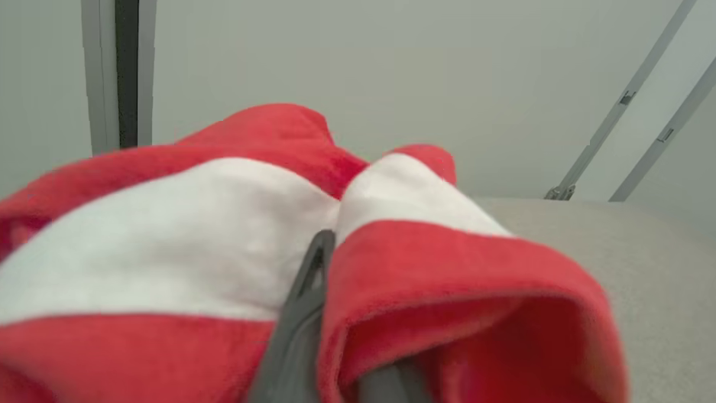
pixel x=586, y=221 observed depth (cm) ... 52.8
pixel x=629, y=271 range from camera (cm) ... 43.2
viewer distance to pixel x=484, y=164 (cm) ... 92.3
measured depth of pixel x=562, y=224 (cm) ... 49.0
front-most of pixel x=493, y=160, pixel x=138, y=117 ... pixel x=138, y=117
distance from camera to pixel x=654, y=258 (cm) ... 48.5
